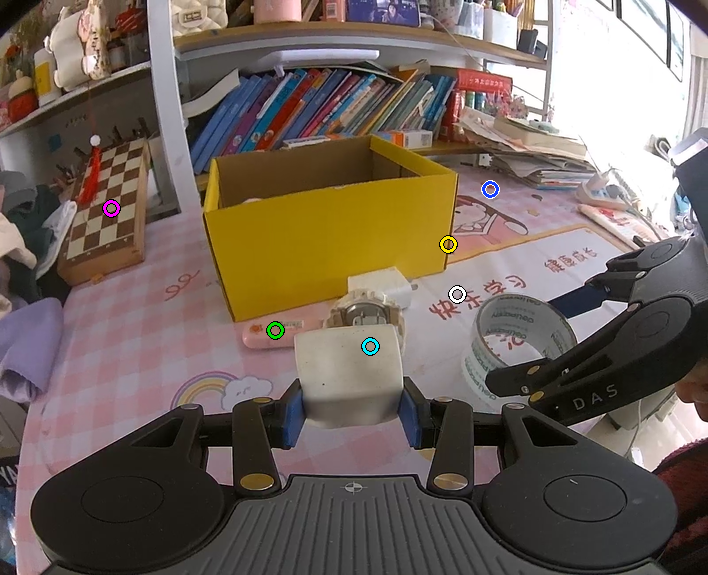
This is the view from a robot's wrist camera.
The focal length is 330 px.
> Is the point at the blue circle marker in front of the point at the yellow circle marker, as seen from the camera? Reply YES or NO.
NO
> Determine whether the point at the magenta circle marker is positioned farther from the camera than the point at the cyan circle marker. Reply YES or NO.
YES
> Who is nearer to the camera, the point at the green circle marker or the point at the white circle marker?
the point at the green circle marker
